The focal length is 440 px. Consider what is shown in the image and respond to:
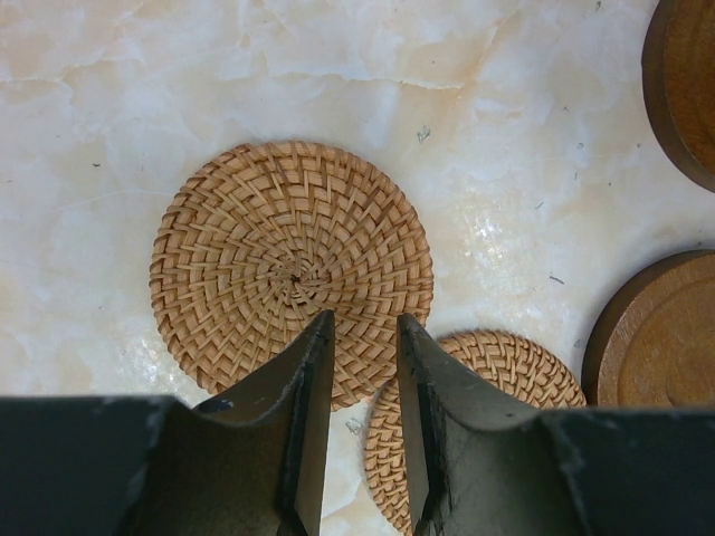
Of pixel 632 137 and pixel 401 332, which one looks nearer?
pixel 401 332

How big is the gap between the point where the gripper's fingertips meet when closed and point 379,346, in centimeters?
2.8

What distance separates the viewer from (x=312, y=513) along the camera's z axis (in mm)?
91

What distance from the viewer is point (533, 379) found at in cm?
18.3

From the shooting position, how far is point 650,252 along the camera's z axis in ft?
0.615

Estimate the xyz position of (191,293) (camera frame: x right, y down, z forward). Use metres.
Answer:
(-0.064, 0.009, 0.163)

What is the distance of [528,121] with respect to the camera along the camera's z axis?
0.174 metres

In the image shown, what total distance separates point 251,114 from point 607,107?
0.467 ft

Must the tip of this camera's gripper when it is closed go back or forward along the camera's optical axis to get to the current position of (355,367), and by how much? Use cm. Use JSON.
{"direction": "forward", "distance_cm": 2.5}

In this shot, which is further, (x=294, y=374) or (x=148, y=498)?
(x=294, y=374)

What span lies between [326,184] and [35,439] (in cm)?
13.9

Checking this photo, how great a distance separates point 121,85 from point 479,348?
170 mm

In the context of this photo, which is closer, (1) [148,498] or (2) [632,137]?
(1) [148,498]

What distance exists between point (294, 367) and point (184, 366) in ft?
0.295

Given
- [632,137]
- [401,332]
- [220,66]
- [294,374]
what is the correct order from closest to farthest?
[294,374] → [401,332] → [220,66] → [632,137]

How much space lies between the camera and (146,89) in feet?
0.516

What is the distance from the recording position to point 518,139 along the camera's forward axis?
0.573ft

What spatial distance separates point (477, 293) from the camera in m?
0.181

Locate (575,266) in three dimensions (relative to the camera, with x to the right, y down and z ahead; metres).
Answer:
(0.090, -0.001, 0.184)

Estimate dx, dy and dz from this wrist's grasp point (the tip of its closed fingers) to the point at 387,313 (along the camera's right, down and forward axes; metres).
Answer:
(0.008, -0.001, 0.024)

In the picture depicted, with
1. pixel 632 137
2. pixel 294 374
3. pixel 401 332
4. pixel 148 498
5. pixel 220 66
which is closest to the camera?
pixel 148 498

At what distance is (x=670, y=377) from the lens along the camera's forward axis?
0.189m

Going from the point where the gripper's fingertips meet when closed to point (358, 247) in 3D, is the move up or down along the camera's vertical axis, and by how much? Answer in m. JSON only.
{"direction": "up", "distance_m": 0.027}

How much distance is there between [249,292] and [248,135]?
0.059 metres

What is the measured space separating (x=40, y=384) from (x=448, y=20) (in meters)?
0.210

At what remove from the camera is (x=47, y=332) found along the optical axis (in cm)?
16.4

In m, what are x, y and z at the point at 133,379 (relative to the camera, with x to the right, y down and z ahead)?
(-0.090, 0.043, 0.170)
